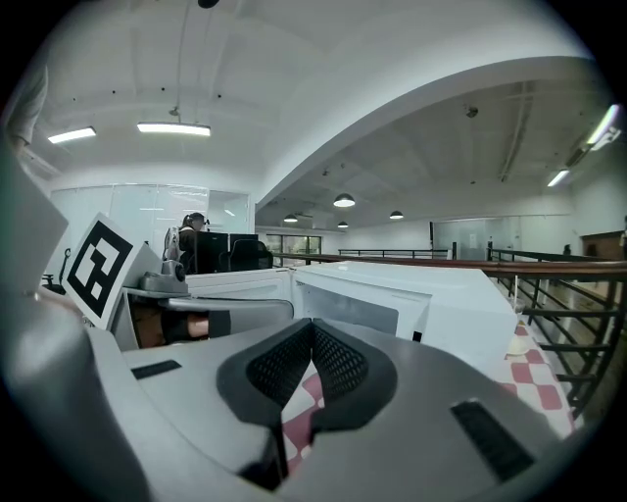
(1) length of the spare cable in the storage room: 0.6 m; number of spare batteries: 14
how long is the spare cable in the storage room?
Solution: the spare cable is 0.6 m long.
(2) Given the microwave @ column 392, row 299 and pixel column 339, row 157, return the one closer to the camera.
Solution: The microwave @ column 392, row 299.
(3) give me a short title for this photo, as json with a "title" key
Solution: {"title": "gripper's view of a bright indoor workspace"}
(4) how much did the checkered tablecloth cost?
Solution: can't tell from the photo
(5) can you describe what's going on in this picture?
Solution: it's a fisheye view from a gripper over a red and white checkered surface, facing a white boxy object with a dark panel, with a person sitting near monitors in a big white room behind.
